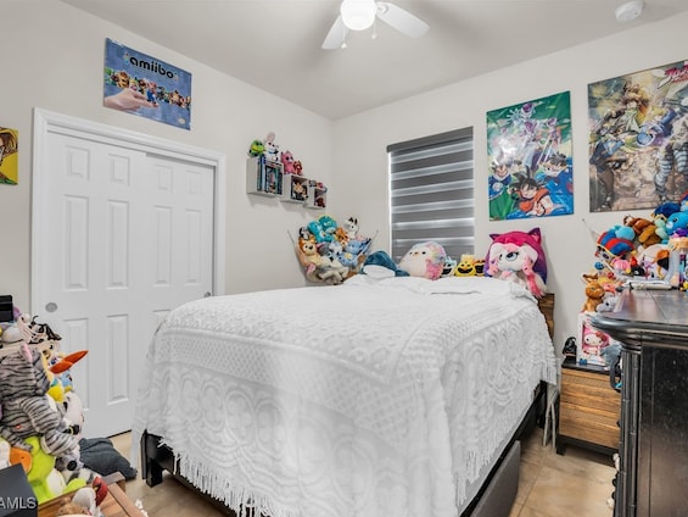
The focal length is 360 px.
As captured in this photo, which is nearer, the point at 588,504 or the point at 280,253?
the point at 588,504

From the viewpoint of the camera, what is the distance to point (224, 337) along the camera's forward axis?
1415 millimetres

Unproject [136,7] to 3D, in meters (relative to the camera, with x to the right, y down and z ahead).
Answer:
(-1.29, -1.56, 2.25)

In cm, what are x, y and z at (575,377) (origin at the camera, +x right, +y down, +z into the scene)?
(133, 69, 210)

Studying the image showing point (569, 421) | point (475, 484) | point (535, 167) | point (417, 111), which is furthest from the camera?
point (417, 111)

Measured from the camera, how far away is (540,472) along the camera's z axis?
1.95 m

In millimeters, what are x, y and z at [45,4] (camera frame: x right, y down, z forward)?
(-1764, -1500, 2133)

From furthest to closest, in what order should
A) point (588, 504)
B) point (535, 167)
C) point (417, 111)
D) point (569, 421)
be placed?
point (417, 111) > point (535, 167) > point (569, 421) > point (588, 504)

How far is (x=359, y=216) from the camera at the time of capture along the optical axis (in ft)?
12.6

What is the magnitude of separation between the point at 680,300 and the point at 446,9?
6.64 feet

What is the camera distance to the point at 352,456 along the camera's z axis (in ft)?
3.41

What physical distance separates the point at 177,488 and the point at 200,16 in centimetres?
274

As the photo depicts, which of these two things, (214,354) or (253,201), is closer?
(214,354)

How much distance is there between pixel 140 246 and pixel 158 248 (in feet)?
0.44

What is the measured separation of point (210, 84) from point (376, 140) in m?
1.65

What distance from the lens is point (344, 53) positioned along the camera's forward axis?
2.73 meters

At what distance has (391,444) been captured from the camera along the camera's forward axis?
968 millimetres

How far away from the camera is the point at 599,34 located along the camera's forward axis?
8.20ft

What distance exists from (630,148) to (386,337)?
2.42 meters

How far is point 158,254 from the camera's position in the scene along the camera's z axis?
2.70 metres

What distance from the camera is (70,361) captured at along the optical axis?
118cm

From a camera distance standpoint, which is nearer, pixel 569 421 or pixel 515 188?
pixel 569 421

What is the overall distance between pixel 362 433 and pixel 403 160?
2.99 m
